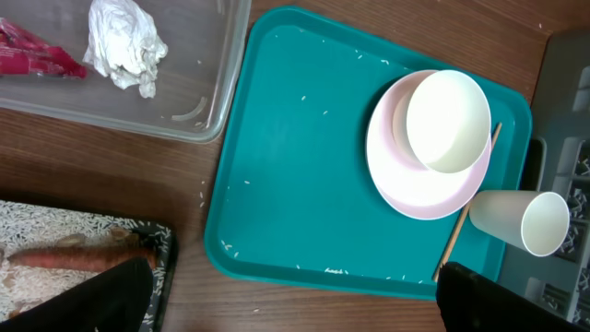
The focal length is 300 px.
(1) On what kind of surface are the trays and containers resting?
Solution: They are resting on a brown surface with a wood-grain appearance.
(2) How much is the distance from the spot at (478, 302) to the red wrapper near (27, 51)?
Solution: I'd say 34.1 cm.
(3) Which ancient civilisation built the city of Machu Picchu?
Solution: The Inca civilisation
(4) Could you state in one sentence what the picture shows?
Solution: The picture shows an overhead view of a teal tray with cups and a plate, surrounded by a translucent container, a speckled tray and a grey rack.
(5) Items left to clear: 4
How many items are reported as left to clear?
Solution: 4 items
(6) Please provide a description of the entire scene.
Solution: A teal tray lies on a brown wood-grain surface, holding a pale plate, two light-coloured cups and a thin wooden stick, with small white bits scattered about. A translucent container at the upper left holds a crumpled white tissue and a red wrapper, while a speckled tray with an orange-brown elongated item is at the lower left. Part of a grey rack or crate is visible at the right edge, and dark gripper fingers appear at the lower corners.
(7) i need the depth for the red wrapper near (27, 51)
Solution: 24.4 cm from the camera.
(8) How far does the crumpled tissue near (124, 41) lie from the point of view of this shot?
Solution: Estimated at 25.5 cm.
